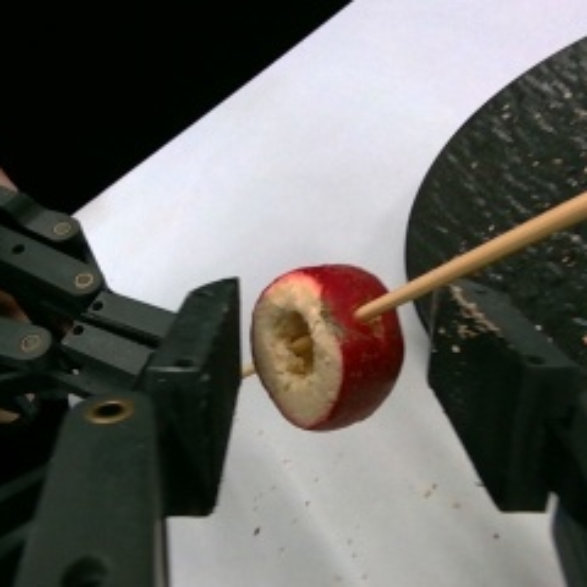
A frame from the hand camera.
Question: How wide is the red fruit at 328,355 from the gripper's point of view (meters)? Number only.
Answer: 0.026

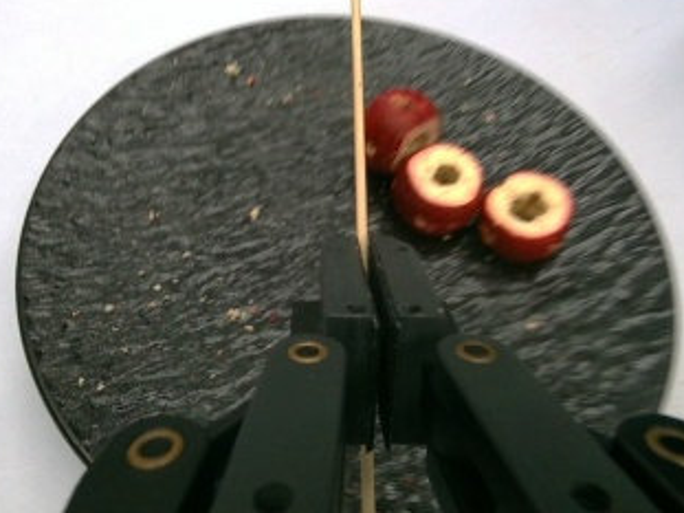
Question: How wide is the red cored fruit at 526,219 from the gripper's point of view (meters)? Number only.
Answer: 0.026

